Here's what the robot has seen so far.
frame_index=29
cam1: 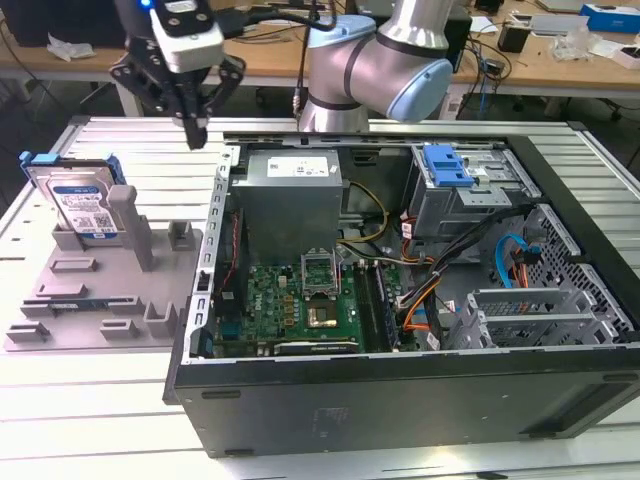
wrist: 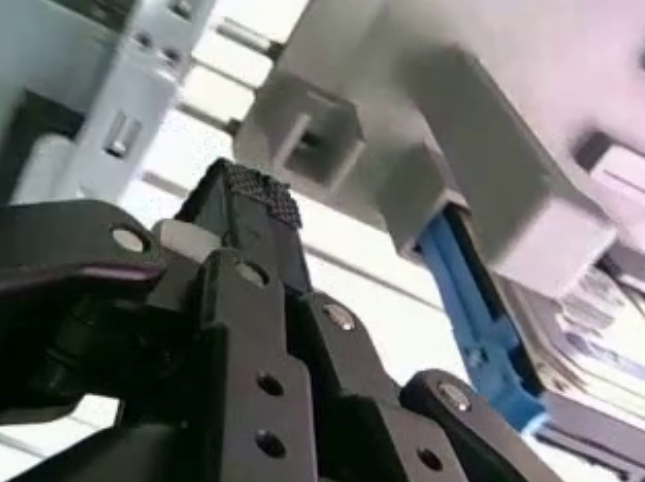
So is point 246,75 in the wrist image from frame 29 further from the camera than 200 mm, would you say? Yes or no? yes
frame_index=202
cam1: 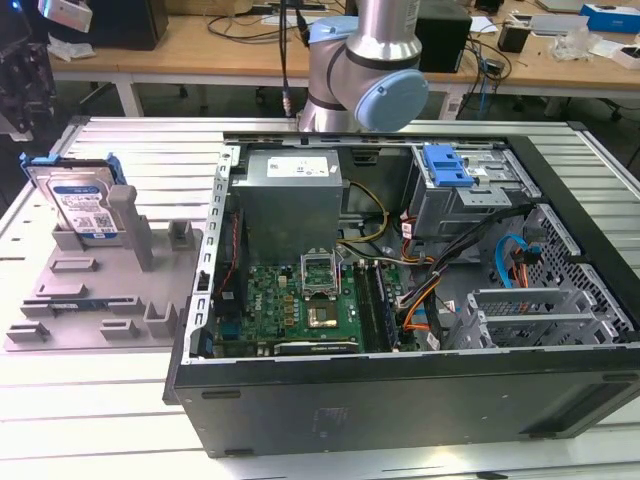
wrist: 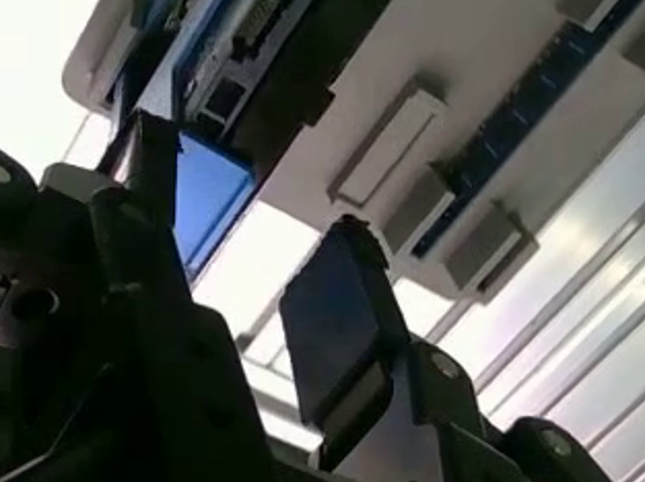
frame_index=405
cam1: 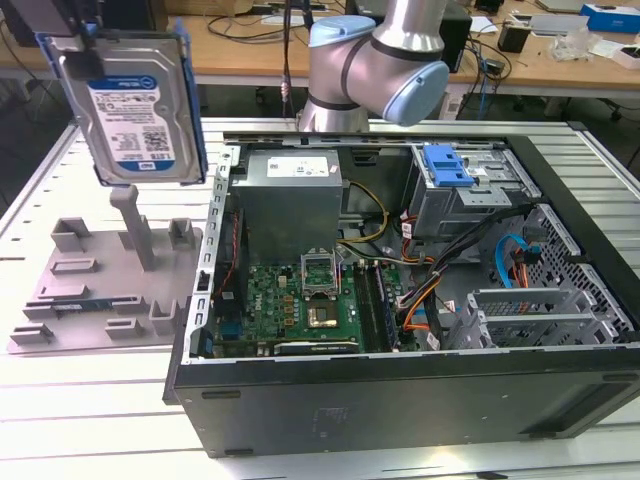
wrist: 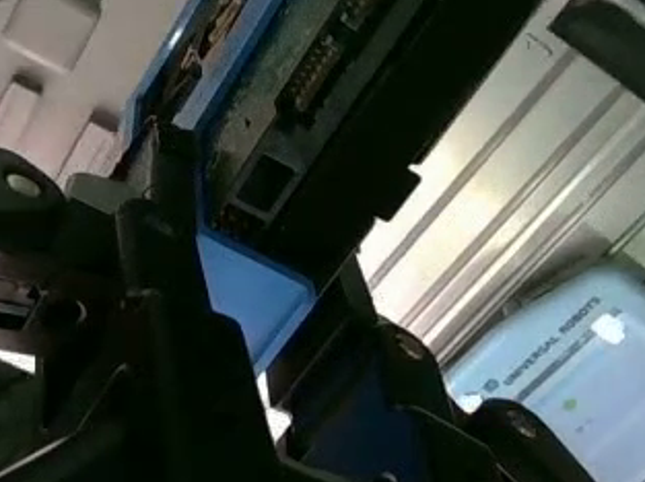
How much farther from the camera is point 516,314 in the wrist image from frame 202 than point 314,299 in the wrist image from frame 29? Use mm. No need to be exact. 283 mm
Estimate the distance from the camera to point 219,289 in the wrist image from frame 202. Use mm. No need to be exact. 375 mm
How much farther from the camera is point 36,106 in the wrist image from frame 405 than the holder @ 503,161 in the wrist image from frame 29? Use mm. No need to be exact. 166 mm
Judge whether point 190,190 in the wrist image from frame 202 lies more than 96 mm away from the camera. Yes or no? yes
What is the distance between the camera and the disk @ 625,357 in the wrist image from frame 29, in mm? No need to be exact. 313 mm
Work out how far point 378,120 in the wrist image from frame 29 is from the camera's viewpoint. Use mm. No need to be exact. 373 mm
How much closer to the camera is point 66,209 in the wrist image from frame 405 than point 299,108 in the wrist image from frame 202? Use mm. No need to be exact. 63 mm
